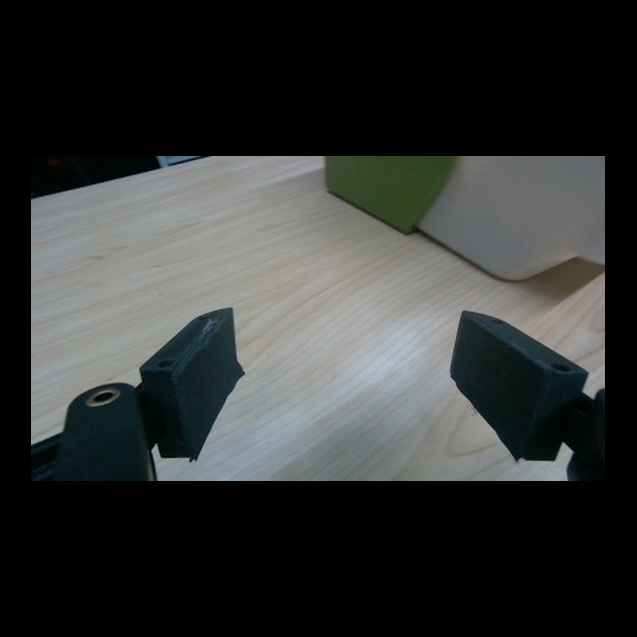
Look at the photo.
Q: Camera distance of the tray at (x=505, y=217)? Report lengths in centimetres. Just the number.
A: 17.3
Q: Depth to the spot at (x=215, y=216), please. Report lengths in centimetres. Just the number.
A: 28.9
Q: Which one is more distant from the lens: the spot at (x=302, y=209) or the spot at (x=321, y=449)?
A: spot at (x=302, y=209)
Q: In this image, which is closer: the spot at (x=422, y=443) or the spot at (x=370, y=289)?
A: spot at (x=422, y=443)
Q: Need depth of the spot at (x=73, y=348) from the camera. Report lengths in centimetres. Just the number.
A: 17.9
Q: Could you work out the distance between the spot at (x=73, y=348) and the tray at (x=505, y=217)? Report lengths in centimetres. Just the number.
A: 27.3
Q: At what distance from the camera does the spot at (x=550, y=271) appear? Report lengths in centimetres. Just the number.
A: 20.1
